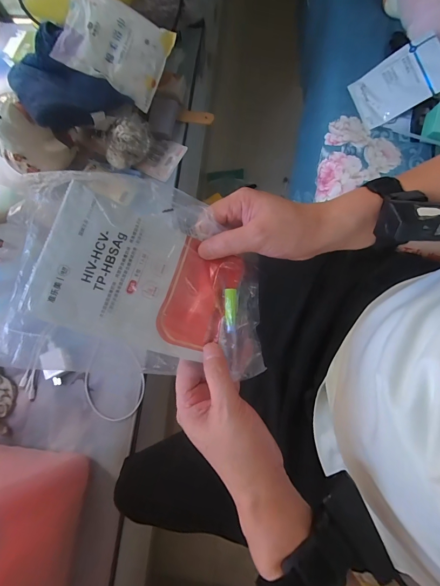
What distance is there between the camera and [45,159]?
0.70 m

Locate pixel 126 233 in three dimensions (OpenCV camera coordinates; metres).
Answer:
(-0.077, -0.050, 0.259)

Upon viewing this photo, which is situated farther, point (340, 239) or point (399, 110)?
point (399, 110)

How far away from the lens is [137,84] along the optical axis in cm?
66.5

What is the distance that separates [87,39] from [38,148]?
0.796 feet

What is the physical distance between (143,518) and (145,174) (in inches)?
26.53

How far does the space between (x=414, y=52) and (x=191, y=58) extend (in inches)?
23.34

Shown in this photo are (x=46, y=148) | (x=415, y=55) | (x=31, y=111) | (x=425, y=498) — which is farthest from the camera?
(x=46, y=148)

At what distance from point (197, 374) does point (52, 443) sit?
48.9 centimetres

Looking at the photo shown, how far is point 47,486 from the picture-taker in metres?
0.49

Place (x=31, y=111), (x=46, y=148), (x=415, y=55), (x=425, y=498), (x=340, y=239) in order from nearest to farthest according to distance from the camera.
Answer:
(x=425, y=498)
(x=340, y=239)
(x=415, y=55)
(x=31, y=111)
(x=46, y=148)

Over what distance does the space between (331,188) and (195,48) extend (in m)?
0.64

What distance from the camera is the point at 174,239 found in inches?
11.03

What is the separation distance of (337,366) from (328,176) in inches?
15.37

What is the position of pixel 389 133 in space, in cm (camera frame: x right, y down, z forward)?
(33.2, -31.5, 59.3)

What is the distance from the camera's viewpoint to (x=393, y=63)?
0.56 metres

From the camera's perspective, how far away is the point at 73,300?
0.25 metres

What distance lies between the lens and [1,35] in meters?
0.87

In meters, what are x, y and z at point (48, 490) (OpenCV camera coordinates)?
(-0.254, 0.291, 0.495)

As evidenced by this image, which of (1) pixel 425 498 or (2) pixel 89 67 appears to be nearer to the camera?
(1) pixel 425 498

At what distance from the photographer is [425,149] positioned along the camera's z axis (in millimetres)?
582

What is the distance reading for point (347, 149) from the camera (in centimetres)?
59.6

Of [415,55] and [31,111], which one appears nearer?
[415,55]
